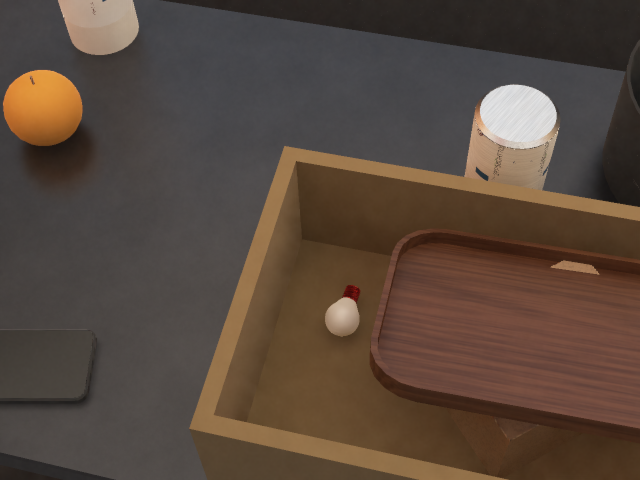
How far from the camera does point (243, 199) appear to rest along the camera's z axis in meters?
0.931

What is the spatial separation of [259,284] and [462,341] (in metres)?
0.162

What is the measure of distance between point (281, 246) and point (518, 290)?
0.651ft

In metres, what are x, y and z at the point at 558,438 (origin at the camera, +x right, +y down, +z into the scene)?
(0.188, 0.156, 0.758)

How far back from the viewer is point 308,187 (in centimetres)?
82.9

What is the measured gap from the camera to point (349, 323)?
2.692 feet

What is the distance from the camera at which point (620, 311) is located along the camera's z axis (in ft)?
2.417

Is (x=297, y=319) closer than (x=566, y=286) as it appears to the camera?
No

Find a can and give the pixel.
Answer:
(513,136)

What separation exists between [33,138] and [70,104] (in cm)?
4.9

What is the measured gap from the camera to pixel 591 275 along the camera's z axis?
2.519ft

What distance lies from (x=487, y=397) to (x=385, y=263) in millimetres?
252

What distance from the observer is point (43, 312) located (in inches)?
34.12

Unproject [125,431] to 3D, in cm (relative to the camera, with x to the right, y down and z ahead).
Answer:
(-16.2, 15.9, 80.1)

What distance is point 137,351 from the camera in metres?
0.842

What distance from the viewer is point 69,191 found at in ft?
3.090

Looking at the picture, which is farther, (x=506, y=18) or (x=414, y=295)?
(x=506, y=18)

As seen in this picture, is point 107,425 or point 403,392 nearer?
point 403,392
